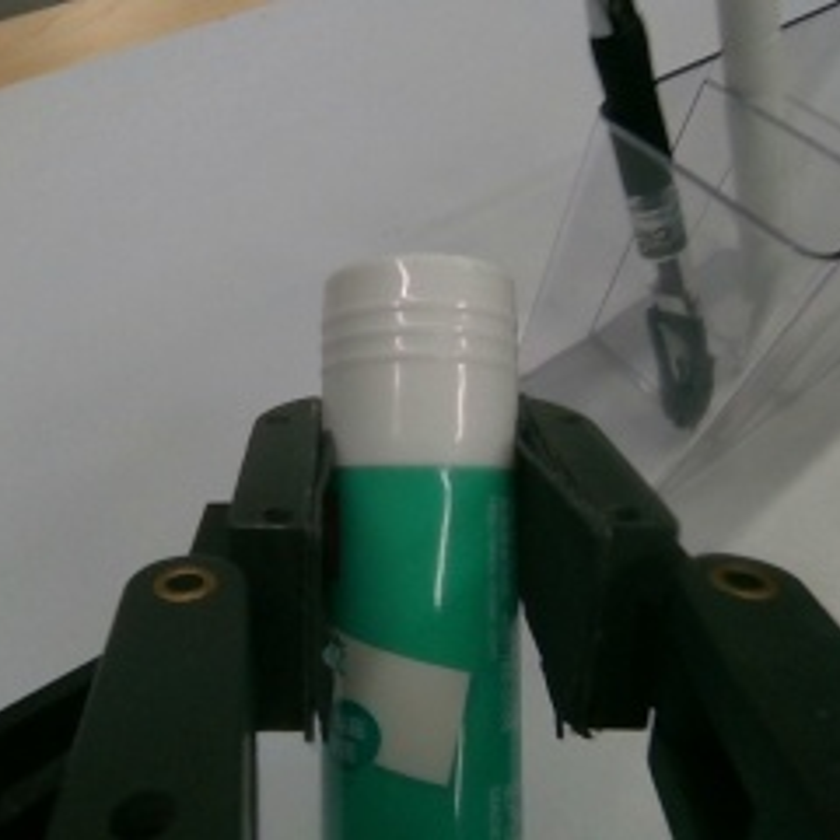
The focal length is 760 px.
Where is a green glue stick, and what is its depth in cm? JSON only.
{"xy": [421, 782], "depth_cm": 7.2}
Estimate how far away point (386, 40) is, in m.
0.377
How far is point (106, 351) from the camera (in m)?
0.252
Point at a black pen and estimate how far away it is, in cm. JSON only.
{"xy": [638, 71], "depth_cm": 16.2}
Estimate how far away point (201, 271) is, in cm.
27.6
